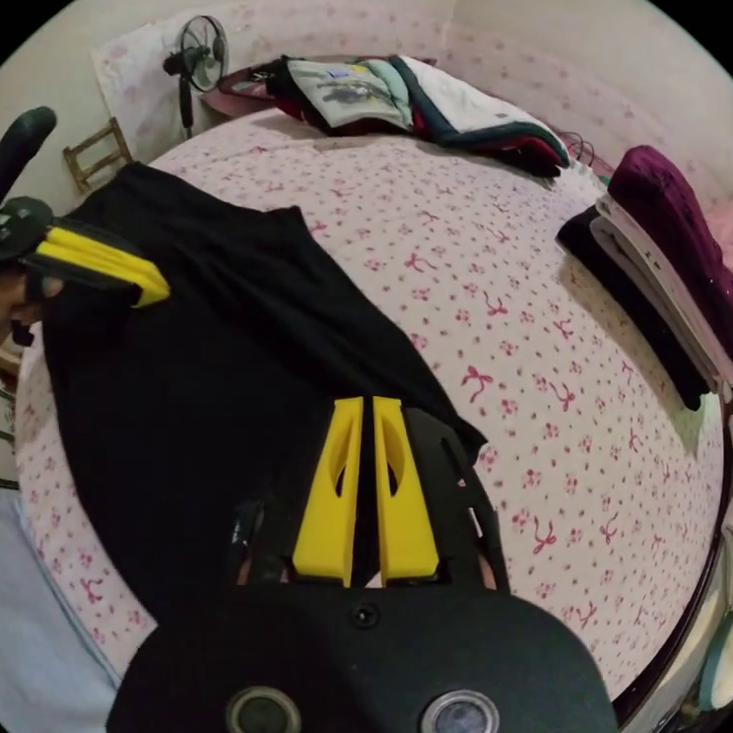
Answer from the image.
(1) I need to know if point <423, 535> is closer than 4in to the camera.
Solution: yes
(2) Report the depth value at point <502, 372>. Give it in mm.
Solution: 229mm
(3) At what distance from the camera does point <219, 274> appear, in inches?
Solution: 8.8in
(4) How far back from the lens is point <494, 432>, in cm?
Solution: 20.4cm
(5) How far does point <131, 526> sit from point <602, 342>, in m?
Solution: 0.503m
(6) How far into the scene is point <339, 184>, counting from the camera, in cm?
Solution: 33.0cm
